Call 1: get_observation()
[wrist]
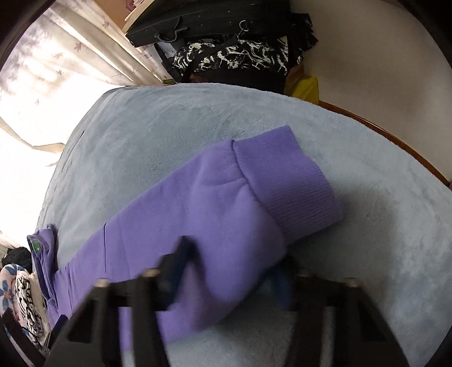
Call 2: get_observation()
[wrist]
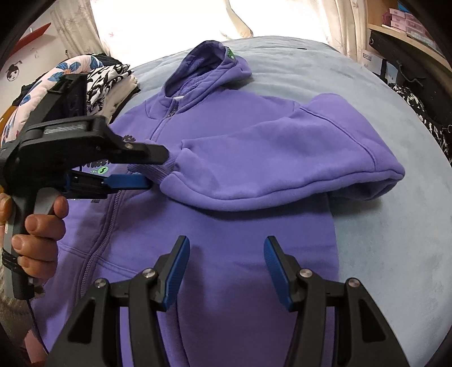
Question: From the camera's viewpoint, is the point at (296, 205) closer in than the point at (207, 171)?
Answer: Yes

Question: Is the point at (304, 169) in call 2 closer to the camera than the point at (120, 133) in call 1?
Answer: Yes

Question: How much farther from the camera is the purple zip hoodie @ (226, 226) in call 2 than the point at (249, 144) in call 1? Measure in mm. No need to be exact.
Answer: 23

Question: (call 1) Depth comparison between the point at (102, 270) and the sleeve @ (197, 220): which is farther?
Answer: point at (102, 270)

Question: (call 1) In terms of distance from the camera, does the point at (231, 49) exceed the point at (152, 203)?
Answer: Yes

